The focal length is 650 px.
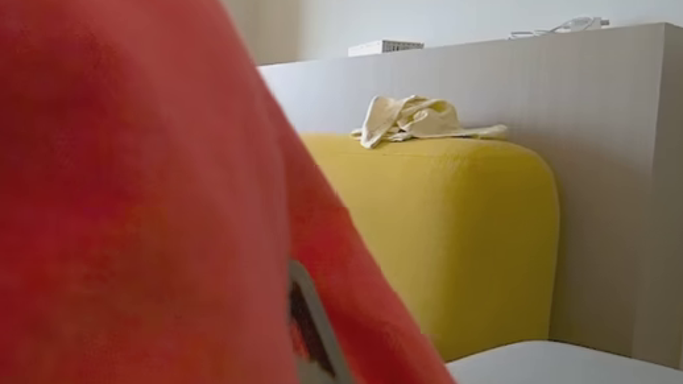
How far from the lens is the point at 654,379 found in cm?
94.0

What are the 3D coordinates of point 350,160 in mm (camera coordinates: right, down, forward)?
(14, -59, 1270)

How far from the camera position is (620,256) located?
3.753 ft

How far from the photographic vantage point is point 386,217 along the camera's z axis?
3.887 ft

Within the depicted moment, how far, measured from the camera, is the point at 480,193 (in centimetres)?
109.9

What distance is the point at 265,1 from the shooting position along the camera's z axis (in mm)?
2306

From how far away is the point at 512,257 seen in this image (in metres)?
1.119

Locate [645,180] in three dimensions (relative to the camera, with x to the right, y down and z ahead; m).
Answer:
(0.477, -0.019, 1.112)

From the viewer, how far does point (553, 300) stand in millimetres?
1221

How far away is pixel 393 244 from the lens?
117.0 centimetres

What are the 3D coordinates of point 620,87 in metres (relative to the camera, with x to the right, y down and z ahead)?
(0.450, -0.170, 1.134)

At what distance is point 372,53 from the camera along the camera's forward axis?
1530mm

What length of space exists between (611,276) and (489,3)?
2.668ft
